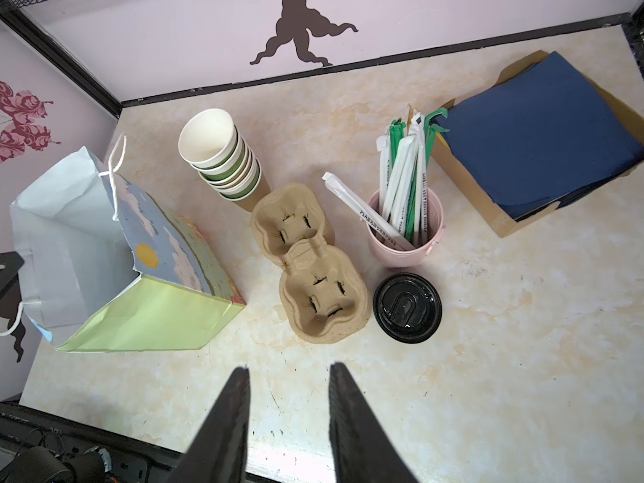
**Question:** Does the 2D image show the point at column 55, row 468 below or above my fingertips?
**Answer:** Below

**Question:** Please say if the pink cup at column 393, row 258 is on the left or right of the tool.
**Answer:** Right

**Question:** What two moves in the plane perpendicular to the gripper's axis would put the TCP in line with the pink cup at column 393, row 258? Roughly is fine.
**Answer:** Right: 6 in; down: 5 in

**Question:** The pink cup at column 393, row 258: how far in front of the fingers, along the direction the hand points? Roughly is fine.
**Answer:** 10 in

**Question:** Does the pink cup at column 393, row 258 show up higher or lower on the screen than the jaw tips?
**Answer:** Higher

